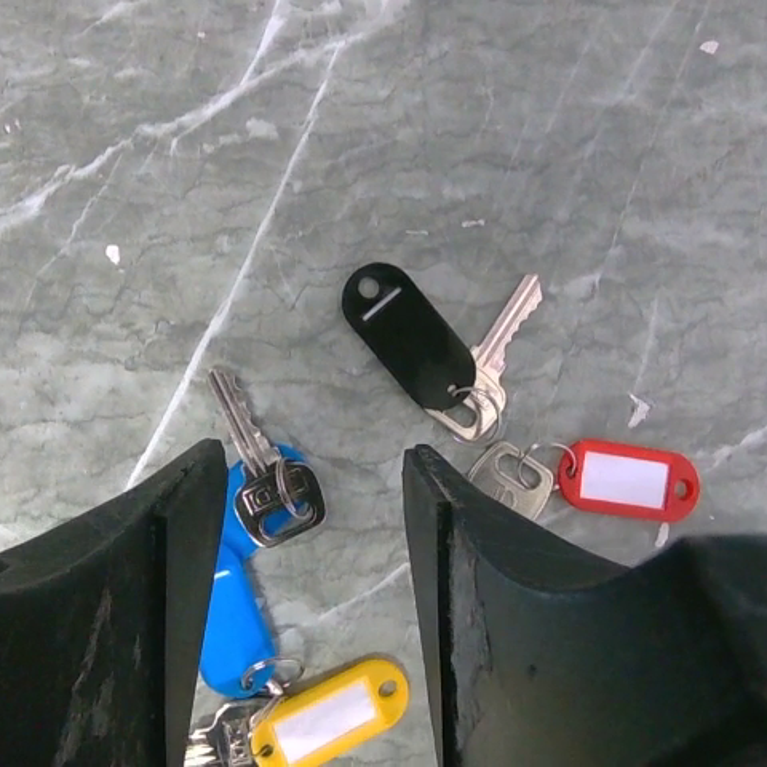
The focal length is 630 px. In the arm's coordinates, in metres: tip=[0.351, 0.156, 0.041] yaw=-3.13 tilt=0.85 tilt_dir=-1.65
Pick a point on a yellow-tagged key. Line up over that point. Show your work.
Yellow-tagged key: pixel (326, 711)
Going straight down, the gripper lands at: (315, 432)
Gap right in the image ~ 0.003 m
Gap up in the image ~ -0.082 m
Image right, in the arm's axes = (cos(yaw), sin(yaw)) = (cos(-3.13), sin(-3.13)) = (-1.000, -0.012)
Image up, in the arm's axes = (-sin(yaw), cos(yaw)) = (0.012, -1.000)
Move = gap right * image right + gap up * image up = 0.003 * (-1.000, -0.012) + (-0.082) * (0.012, -1.000) = (-0.004, 0.082) m
Target = tip + move = (0.351, 0.156) + (-0.004, 0.082) = (0.347, 0.238) m
Distance to move = sqrt((-0.004)**2 + 0.082**2) = 0.082 m
Lined up before moving (within 0.02 m)? 0.082 >= 0.02, so no
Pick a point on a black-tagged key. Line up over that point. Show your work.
Black-tagged key: pixel (408, 333)
Going straight down, the gripper lands at: (315, 432)
Gap right in the image ~ 0.026 m
Gap up in the image ~ 0.029 m
Image right, in the arm's axes = (cos(yaw), sin(yaw)) = (cos(-3.13), sin(-3.13)) = (-1.000, -0.012)
Image up, in the arm's axes = (-sin(yaw), cos(yaw)) = (0.012, -1.000)
Move = gap right * image right + gap up * image up = 0.026 * (-1.000, -0.012) + 0.029 * (0.012, -1.000) = (-0.026, -0.029) m
Target = tip + move = (0.351, 0.156) + (-0.026, -0.029) = (0.325, 0.127) m
Distance to move = sqrt((-0.026)**2 + (-0.029)**2) = 0.039 m
Lined up before moving (within 0.02 m)? 0.039 >= 0.02, so no
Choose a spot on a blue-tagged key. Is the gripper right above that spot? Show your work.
Blue-tagged key: pixel (227, 608)
Going straight down, the gripper lands at: (315, 432)
Gap right in the image ~ -0.026 m
Gap up in the image ~ -0.050 m
Image right, in the arm's axes = (cos(yaw), sin(yaw)) = (cos(-3.13), sin(-3.13)) = (-1.000, -0.012)
Image up, in the arm's axes = (-sin(yaw), cos(yaw)) = (0.012, -1.000)
Move = gap right * image right + gap up * image up = -0.026 * (-1.000, -0.012) + (-0.050) * (0.012, -1.000) = (0.025, 0.050) m
Target = tip + move = (0.351, 0.156) + (0.025, 0.050) = (0.376, 0.206) m
Distance to move = sqrt(0.025**2 + 0.050**2) = 0.056 m
Lined up (within 0.02 m)? 0.056 >= 0.02, so no
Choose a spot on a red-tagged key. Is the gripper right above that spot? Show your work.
Red-tagged key: pixel (630, 478)
Going straight down, the gripper lands at: (315, 432)
Gap right in the image ~ 0.097 m
Gap up in the image ~ -0.015 m
Image right, in the arm's axes = (cos(yaw), sin(yaw)) = (cos(-3.13), sin(-3.13)) = (-1.000, -0.012)
Image up, in the arm's axes = (-sin(yaw), cos(yaw)) = (0.012, -1.000)
Move = gap right * image right + gap up * image up = 0.097 * (-1.000, -0.012) + (-0.015) * (0.012, -1.000) = (-0.097, 0.014) m
Target = tip + move = (0.351, 0.156) + (-0.097, 0.014) = (0.254, 0.170) m
Distance to move = sqrt((-0.097)**2 + 0.014**2) = 0.098 m
Lined up (within 0.02 m)? 0.098 >= 0.02, so no
